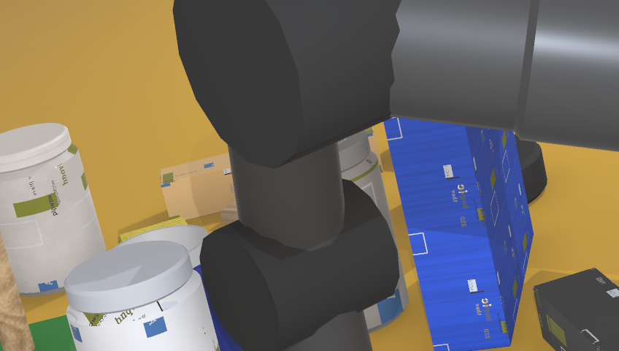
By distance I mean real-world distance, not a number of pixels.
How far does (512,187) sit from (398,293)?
11.7 cm

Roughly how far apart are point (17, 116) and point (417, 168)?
3.292ft

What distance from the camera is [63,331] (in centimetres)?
132.9

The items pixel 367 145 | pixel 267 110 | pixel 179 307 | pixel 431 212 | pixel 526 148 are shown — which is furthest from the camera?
pixel 526 148

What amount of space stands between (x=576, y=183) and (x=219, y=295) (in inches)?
18.98

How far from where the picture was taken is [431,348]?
1189 millimetres

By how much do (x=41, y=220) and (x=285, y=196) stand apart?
1.645ft

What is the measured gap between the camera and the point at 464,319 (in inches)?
45.77

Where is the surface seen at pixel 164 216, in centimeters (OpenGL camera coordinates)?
(-13.0, -3.7, -158.0)

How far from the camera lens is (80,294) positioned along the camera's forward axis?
1044 mm

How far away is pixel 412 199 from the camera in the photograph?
3.738ft

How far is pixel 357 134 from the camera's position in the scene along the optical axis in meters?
1.22

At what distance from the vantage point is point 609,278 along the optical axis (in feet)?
4.04

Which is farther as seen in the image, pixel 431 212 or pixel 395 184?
pixel 395 184

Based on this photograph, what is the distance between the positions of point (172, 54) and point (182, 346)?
1144mm

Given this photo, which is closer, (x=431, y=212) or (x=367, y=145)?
(x=431, y=212)

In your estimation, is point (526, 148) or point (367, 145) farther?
point (526, 148)

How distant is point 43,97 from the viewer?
6.903ft

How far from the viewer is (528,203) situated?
1.40 m

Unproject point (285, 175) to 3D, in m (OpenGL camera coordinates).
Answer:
(-0.013, 0.000, -0.967)

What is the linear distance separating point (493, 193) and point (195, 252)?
8.62 inches

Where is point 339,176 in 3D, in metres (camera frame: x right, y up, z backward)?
(0.017, -0.001, -0.995)

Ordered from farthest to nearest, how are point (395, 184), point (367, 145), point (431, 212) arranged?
1. point (395, 184)
2. point (367, 145)
3. point (431, 212)
